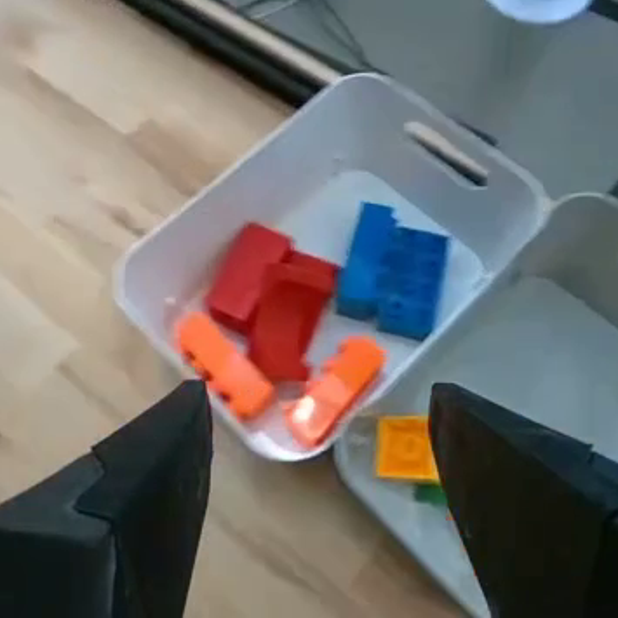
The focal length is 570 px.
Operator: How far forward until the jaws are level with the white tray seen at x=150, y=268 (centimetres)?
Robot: 19.6cm
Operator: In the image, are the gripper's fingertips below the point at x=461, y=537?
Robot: no
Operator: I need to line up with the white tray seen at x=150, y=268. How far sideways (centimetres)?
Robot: 7.6cm to the left
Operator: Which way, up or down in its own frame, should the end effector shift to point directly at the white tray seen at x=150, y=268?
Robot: down
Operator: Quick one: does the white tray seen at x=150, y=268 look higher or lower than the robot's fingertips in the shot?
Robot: higher
